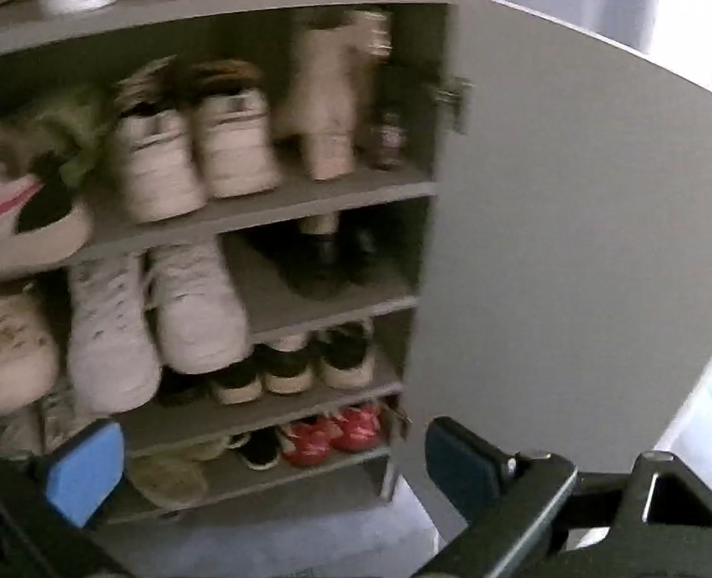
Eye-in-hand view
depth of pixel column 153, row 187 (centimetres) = 51.2
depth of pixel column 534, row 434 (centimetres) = 61.7
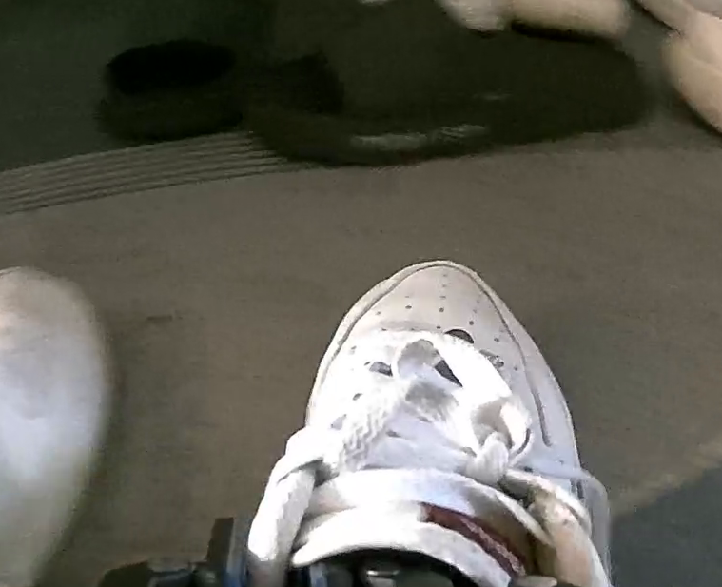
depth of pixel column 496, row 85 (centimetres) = 42.5
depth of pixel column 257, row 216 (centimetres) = 38.0
